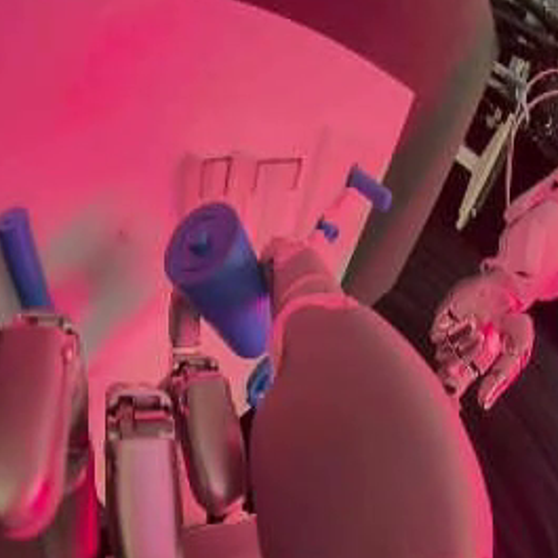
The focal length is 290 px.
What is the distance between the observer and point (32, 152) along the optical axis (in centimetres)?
8.5

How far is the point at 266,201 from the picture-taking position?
7.23 inches

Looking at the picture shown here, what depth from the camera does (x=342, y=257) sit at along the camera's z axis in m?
0.376

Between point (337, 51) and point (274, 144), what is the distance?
0.245 ft

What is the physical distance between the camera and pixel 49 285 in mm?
113

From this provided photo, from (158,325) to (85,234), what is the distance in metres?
0.082

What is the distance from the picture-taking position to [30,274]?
88mm

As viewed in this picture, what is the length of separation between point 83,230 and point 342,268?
0.331 meters

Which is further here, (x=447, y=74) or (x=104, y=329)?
(x=447, y=74)

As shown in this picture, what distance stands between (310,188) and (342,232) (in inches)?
4.05

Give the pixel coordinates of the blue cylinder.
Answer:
(222,272)

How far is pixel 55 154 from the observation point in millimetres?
93

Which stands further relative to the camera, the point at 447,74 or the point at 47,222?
the point at 447,74

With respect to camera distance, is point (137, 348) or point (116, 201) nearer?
point (116, 201)

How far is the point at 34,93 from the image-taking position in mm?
76

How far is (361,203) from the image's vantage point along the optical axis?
0.328 metres

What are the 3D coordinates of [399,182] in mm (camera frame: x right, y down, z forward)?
(177, -119, 403)

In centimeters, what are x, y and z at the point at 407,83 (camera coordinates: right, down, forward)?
(13.9, -17.4, 27.5)
